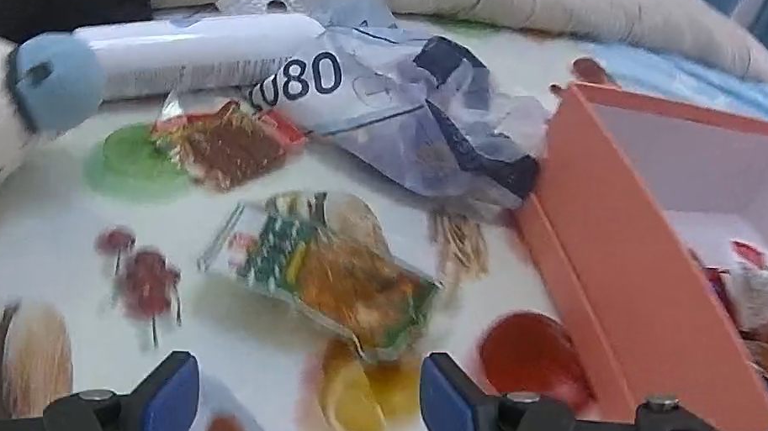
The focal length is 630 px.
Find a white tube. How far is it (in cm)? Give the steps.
Pixel: (220, 50)
Opposite edges: (197, 18), (204, 89)
Size in pixels = sqrt((204 - 197)^2 + (89 - 18)^2) = 71 px
Physical size: about 5.7 cm
Depth = focal length * physical size / size in pixels = 630 * 5.7 / 71 = 50.6 cm
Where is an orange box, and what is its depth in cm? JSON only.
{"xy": [604, 225], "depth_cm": 37.2}
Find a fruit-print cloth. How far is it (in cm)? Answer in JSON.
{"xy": [1, 308], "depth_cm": 33.4}
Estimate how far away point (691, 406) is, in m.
0.283
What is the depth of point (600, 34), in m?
0.742
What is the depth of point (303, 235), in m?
0.411
